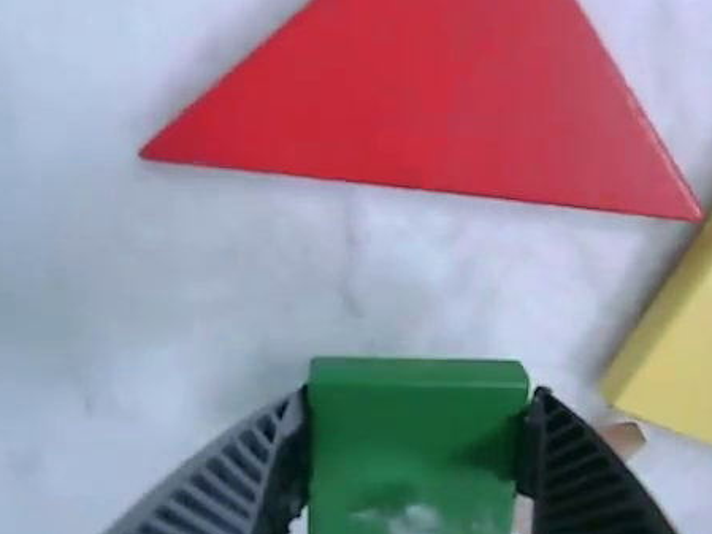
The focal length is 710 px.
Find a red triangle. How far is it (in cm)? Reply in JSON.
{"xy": [451, 68], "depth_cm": 11.0}
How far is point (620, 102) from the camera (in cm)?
11.2
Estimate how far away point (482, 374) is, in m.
0.114
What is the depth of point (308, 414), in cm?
11.4
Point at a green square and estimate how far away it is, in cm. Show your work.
Location: (414, 436)
Opposite edges: (313, 458), (514, 458)
Size in the image = 514 − 313 = 201 px
True size ≈ 3.3 cm
Depth = focal length × true size / size in the image = 710 × 3.3 / 201 = 11.7 cm
